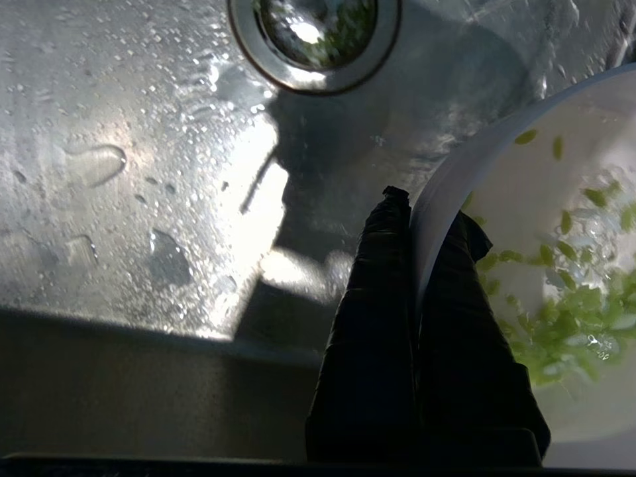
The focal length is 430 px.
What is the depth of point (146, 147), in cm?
31.6
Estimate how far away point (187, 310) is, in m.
0.35
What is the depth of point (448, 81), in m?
0.32
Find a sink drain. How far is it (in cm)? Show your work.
Position in the image: (317, 42)
Opposite edges: (242, 46), (391, 46)
Size in pixels = 391 − 242 = 149 px
Actual size ≈ 10.6 cm
Depth = focal length × actual size / size in pixels = 430 × 10.6 / 149 = 30.6 cm
